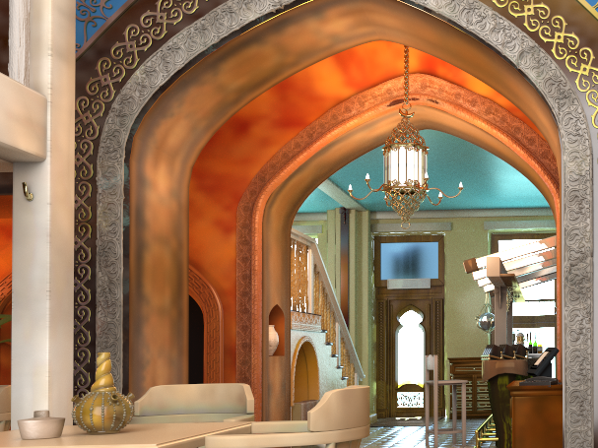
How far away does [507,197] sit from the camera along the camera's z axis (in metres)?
16.4

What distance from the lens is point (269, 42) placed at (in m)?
8.01

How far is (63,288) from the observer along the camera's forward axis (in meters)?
5.55

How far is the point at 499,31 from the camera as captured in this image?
6.98 metres

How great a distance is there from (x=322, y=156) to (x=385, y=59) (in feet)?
4.82

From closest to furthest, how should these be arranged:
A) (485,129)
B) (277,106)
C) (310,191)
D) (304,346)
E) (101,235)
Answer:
(101,235)
(485,129)
(277,106)
(310,191)
(304,346)

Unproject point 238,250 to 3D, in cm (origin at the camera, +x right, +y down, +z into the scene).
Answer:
(-69, 34, 1082)

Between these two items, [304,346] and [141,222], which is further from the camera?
[304,346]

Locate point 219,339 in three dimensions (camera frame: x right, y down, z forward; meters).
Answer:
(-0.92, 1.40, 10.71)

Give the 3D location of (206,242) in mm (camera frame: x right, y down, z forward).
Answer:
(-1072, 249, 10968)

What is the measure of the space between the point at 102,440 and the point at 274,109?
309 inches

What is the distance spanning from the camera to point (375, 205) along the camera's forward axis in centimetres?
1771

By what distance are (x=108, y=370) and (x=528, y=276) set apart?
37.9 feet

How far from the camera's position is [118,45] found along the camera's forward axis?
7.96 metres

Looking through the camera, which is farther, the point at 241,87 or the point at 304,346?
the point at 304,346

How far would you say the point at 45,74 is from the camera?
18.4ft

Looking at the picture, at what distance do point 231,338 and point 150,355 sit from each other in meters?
2.87

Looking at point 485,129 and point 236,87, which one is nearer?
point 236,87

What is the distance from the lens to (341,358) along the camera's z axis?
14.8 meters

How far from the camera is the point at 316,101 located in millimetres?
10829

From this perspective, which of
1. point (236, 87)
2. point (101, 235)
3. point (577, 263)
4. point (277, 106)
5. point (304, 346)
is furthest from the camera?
point (304, 346)

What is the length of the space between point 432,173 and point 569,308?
27.1ft

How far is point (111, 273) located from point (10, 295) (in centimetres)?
439
